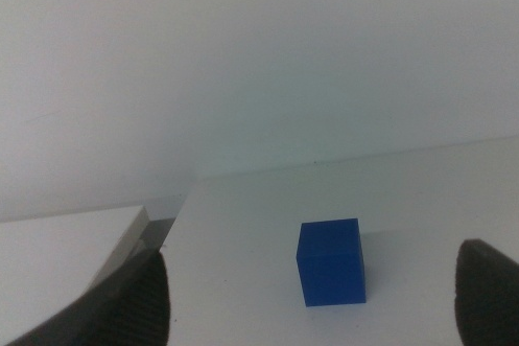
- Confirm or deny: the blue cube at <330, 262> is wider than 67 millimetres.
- No
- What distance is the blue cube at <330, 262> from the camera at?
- It's 372 millimetres away.
